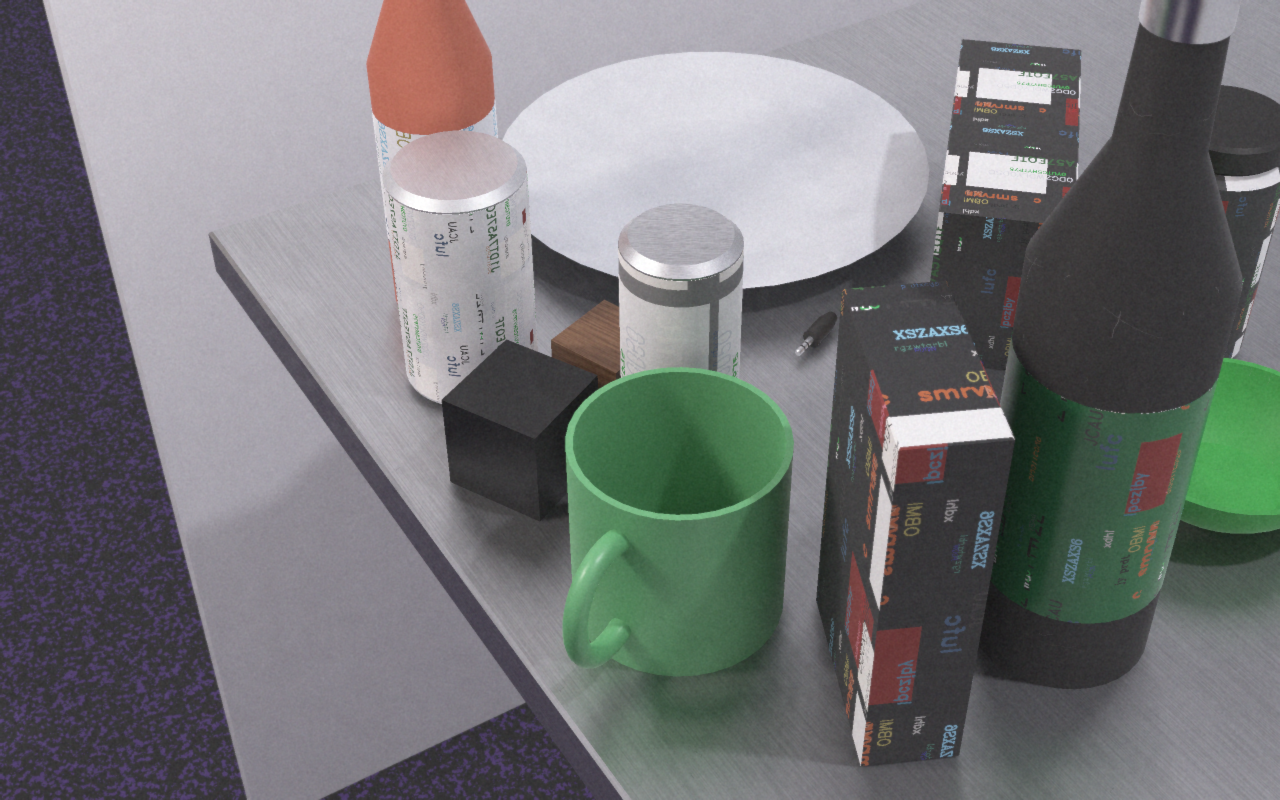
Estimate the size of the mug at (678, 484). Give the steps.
Real size ≈ 12.8 cm
Edge pixels: (675, 675), (680, 367)
Apparent size = √((680 - 675)² + (675 - 367)²) = 308 px
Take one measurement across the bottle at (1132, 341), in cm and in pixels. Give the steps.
Real size ≈ 7.3 cm
Edge pixels: (1014, 321), (1223, 357)
Apparent size = √((1223 - 1014)² + (357 - 321)²) = 212 px
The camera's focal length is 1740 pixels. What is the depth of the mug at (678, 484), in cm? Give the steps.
Distance = focal length · real size / apparent size = 1740 · 12.8 / 308 = 72.3 cm
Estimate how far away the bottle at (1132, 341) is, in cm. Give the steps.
Distance = focal length · real size / apparent size = 1740 · 7.3 / 212 = 59.9 cm
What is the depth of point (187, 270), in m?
1.251
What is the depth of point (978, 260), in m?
0.830
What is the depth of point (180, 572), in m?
1.899
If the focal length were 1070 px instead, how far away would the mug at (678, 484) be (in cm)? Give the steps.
Distance = focal length · real size / apparent size = 1070 · 12.8 / 308 = 44.5 cm
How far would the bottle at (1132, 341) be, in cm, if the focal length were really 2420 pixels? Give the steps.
Distance = focal length · real size / apparent size = 2420 · 7.3 / 212 = 83.3 cm
